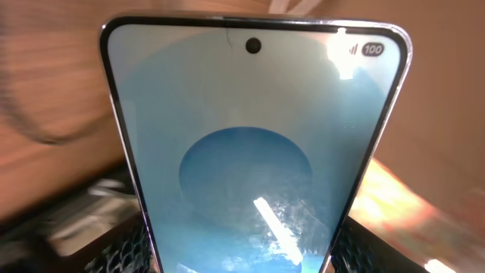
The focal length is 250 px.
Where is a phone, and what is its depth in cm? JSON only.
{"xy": [253, 98], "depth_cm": 6.4}
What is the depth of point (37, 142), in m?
0.240
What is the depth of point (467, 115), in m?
0.608
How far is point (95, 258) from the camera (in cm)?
6.0
